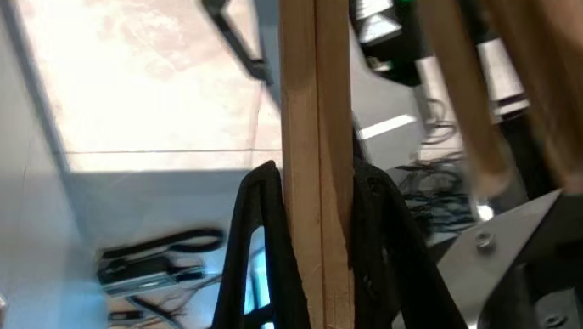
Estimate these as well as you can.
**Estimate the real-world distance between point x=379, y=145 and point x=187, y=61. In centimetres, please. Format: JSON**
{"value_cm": 38.0}

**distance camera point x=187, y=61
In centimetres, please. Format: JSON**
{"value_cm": 96.0}

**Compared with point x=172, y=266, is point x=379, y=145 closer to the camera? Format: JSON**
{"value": true}

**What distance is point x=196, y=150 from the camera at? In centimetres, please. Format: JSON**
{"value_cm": 115.8}

